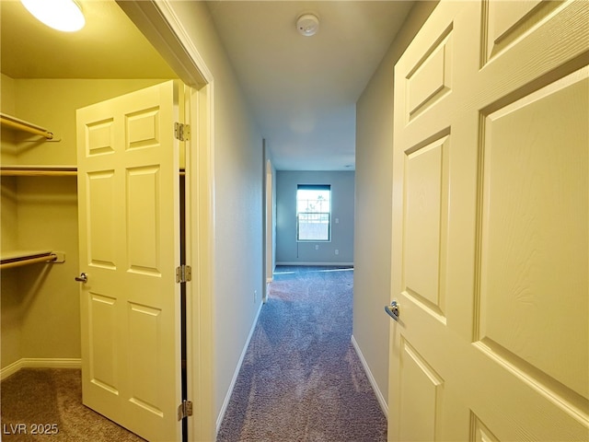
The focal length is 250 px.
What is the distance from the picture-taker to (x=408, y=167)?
1051mm

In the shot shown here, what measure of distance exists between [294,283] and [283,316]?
1704 millimetres

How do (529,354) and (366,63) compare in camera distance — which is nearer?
(529,354)

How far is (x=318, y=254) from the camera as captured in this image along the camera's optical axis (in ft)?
22.5

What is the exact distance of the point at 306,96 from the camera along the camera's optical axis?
7.85 feet

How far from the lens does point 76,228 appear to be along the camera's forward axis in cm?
214

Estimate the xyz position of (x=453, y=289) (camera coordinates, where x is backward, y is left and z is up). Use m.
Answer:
(-0.75, -0.47, -0.20)

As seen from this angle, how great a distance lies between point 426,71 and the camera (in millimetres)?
904

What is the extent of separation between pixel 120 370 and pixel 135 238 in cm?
85

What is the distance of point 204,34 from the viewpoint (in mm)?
1335

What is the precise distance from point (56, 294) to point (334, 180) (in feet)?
18.9

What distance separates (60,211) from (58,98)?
928 mm

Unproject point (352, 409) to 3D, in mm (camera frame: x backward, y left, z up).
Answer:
(-1748, -398, -1302)

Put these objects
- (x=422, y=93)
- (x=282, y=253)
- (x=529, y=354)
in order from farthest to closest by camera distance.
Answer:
(x=282, y=253)
(x=422, y=93)
(x=529, y=354)

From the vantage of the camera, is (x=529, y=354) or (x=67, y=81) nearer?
(x=529, y=354)

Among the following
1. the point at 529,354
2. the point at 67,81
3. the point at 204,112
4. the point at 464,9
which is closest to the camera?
the point at 529,354

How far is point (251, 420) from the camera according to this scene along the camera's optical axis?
1644mm

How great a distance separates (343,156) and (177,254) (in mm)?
4140

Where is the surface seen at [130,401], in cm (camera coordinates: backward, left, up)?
(-153, 100, -110)

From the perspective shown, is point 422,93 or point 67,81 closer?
point 422,93

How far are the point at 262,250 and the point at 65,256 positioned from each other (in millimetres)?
2181

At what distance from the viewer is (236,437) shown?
1.52 meters

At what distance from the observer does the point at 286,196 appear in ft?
22.1
